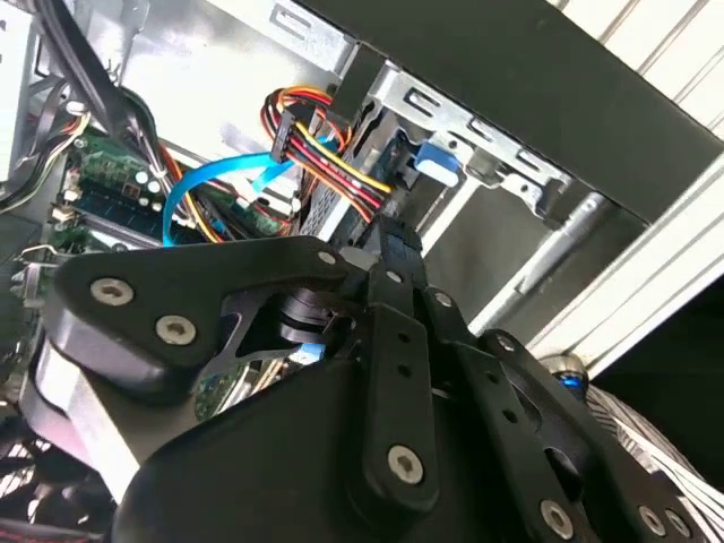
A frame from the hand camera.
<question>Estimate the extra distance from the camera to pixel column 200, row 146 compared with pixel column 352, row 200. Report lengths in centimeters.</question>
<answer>Approx. 14.2 cm.</answer>
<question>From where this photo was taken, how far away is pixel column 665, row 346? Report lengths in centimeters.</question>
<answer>Approx. 51.6 cm.</answer>
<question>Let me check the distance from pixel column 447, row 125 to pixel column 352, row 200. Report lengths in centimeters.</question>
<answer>Approx. 4.7 cm.</answer>
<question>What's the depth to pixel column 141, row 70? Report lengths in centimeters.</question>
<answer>Approx. 29.0 cm.</answer>
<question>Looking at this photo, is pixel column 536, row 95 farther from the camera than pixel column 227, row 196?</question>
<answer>Nope.</answer>
